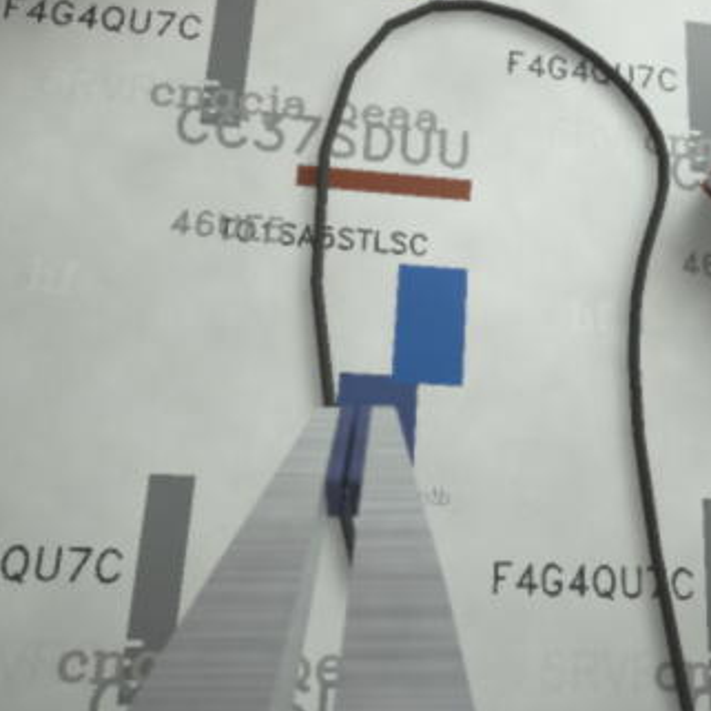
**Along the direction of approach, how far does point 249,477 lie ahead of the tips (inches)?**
1.9

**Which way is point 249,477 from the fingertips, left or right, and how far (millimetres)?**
left 37

